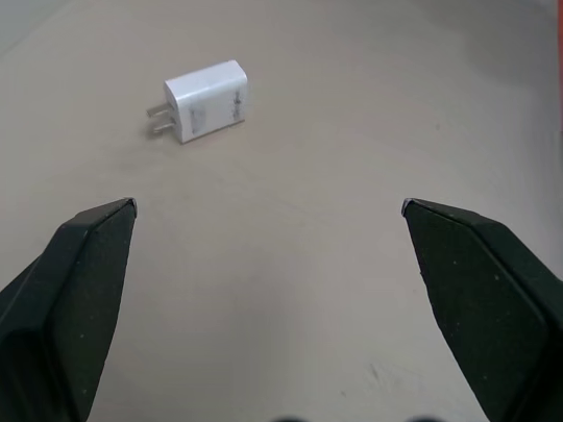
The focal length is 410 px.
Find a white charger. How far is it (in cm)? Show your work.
Pixel: (206, 98)
Edge pixels: (189, 73), (209, 132)
Size in the image = sqrt((209 - 189)^2 + (132 - 73)^2) = 62 px
Real size: about 3.4 cm
Distance = focal length * real size / size in the image = 410 * 3.4 / 62 = 22.5 cm
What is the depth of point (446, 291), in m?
0.083
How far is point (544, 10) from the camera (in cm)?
30.6
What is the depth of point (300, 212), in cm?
20.4
